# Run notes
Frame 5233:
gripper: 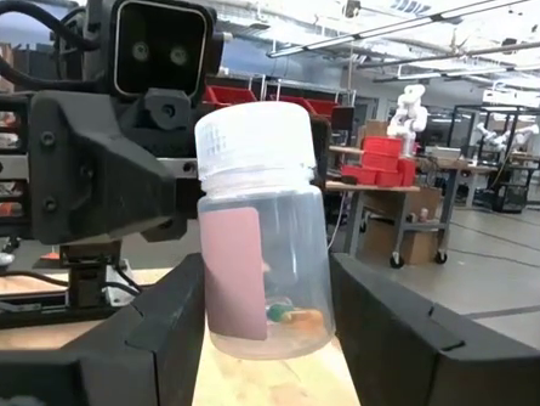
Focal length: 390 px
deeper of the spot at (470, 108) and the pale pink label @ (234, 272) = spot at (470, 108)
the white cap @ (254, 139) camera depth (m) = 0.096
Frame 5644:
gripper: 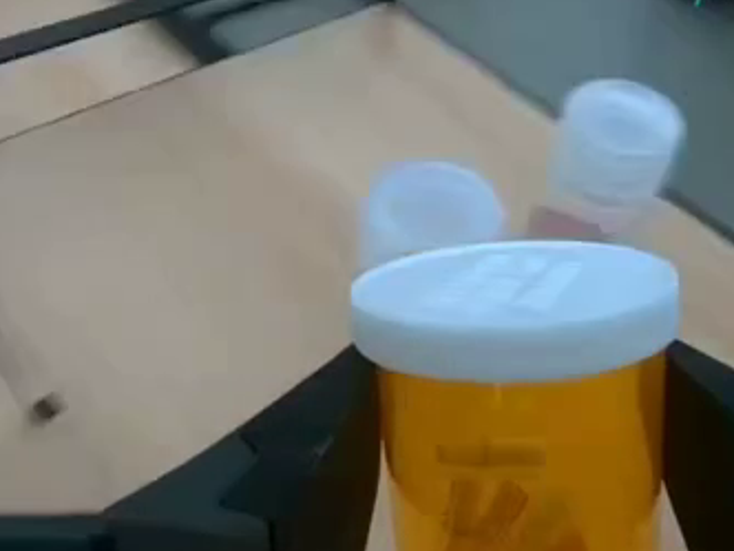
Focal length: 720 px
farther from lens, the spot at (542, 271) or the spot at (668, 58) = spot at (668, 58)
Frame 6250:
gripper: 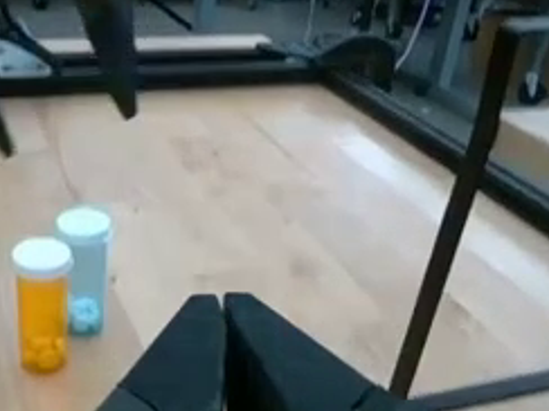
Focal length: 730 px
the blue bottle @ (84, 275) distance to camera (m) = 0.342
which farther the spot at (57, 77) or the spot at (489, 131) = spot at (57, 77)
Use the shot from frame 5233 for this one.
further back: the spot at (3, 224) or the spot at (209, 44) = spot at (209, 44)
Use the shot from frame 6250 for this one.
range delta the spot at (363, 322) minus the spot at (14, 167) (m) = -0.103
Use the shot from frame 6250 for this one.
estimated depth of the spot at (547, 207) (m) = 0.532
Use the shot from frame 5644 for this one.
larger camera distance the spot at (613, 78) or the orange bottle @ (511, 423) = spot at (613, 78)
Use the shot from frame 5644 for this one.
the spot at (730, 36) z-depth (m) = 2.161
